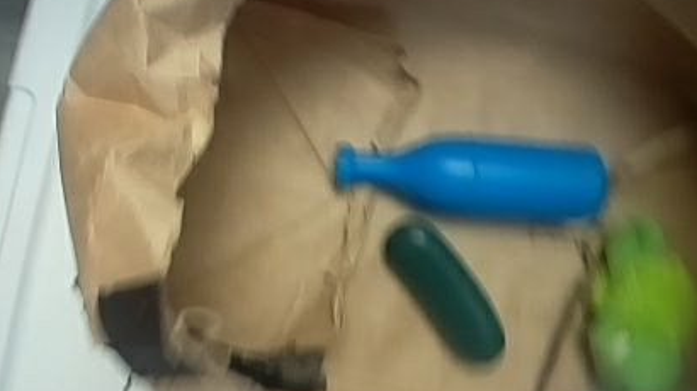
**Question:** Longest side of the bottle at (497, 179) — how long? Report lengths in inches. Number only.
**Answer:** 4.3

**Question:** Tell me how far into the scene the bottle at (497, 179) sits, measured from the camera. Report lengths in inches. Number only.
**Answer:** 8.9

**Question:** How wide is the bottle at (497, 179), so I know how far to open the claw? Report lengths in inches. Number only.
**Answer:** 1.3

